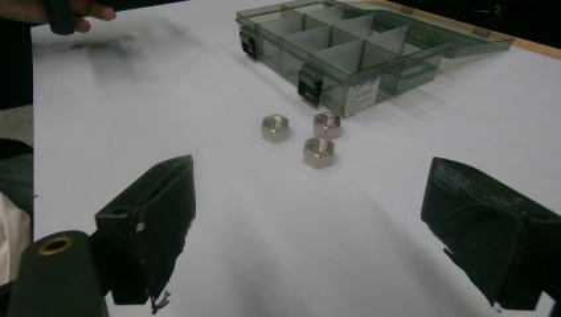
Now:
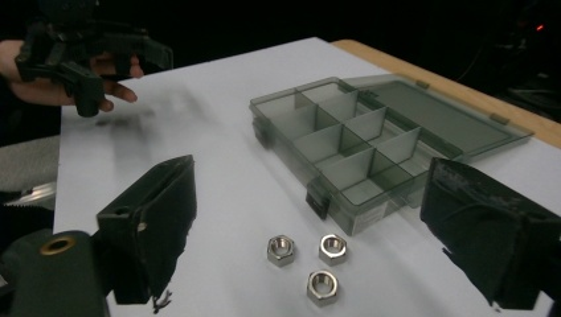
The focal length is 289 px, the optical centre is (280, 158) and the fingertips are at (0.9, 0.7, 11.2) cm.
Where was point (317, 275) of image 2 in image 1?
[313, 140]
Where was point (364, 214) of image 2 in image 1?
[357, 89]
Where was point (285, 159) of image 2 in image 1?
[274, 67]
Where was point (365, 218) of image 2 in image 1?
[358, 96]
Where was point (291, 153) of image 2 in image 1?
[281, 49]
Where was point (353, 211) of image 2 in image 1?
[347, 81]
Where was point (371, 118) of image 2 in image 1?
[359, 22]
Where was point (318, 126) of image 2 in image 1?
[306, 29]
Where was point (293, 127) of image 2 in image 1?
[281, 29]
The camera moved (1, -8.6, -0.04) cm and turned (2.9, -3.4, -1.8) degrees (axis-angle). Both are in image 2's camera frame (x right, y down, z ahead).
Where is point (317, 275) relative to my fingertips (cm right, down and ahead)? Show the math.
In image 1: (313, 140)
Lens distortion: small
With the camera's turn undone = (313, 140) rotated by (-2.9, 3.4, 1.8) degrees = (331, 156)
Disparity in y = 156 - 275 = -119 px
Pixels from centre = 156 - 158 = -2 px
Depth = (focal length * move down - pixels from centre * move ahead) / disparity = (289 * (-8.6) - (-2) * (-0.04)) / (-119) = (-2485.4 - 0.08) / (-119) = -2485.48 / (-119) = 20.9 cm
Right of the camera = (x - centre x) * depth / focal length = (317 - 280) * 20.9 / 289 = 2.7 cm
Down from the camera = (y - centre y) * depth / focal length = (275 - 158) * 20.9 / 289 = 8.5 cm
From the fingertips = (right, down, depth) - fingertips = (2.7, 8.5, 20.9) - (0.9, 0.7, 11.2) = (1.8, 7.8, 9.7) cm
Is that point where the fingertips would close? no
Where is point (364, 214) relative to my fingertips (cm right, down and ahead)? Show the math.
In image 1: (357, 89)
Lens distortion: small
With the camera's turn undone = (357, 89) rotated by (-2.9, 3.4, 1.8) degrees = (377, 106)
Disparity in y = 106 - 214 = -108 px
Pixels from centre = 106 - 158 = -52 px
Depth = (focal length * move down - pixels from centre * move ahead) / disparity = (289 * (-8.6) - (-52) * (-0.04)) / (-108) = (-2485.4 - 2.08) / (-108) = -2487.48 / (-108) = 23.0 cm
Right of the camera = (x - centre x) * depth / focal length = (364 - 280) * 23.0 / 289 = 6.7 cm
Down from the camera = (y - centre y) * depth / focal length = (214 - 158) * 23.0 / 289 = 4.5 cm
From the fingertips = (right, down, depth) - fingertips = (6.7, 4.5, 23.0) - (0.9, 0.7, 11.2) = (5.8, 3.8, 11.8) cm
Is that point where the fingertips would close? no
